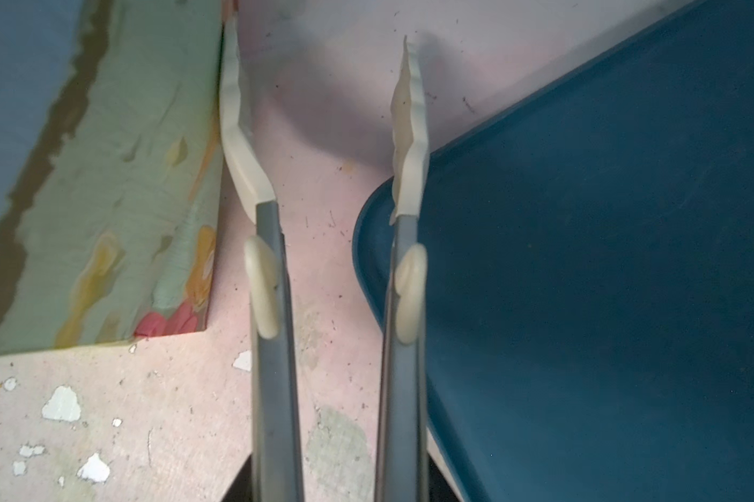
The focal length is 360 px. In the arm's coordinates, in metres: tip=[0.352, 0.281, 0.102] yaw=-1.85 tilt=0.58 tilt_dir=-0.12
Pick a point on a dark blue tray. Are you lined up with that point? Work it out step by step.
Dark blue tray: pixel (630, 217)
Going straight down, the gripper lands at: (348, 392)
Gap right in the picture ≈ 0.131 m
Gap up in the picture ≈ 0.077 m
Picture right, in the arm's axes = (cos(yaw), sin(yaw)) = (cos(-1.85), sin(-1.85)) = (-0.276, -0.961)
Picture up, in the arm's axes = (-sin(yaw), cos(yaw)) = (0.961, -0.276)
Move = gap right * picture right + gap up * picture up = 0.131 * (-0.276, -0.961) + 0.077 * (0.961, -0.276) = (0.038, -0.147) m
Goal = tip + move = (0.352, 0.281) + (0.038, -0.147) = (0.390, 0.134) m
Distance to move = sqrt(0.038^2 + (-0.147)^2) = 0.152 m
Lined up (within 0.02 m)? 0.152 >= 0.02, so no
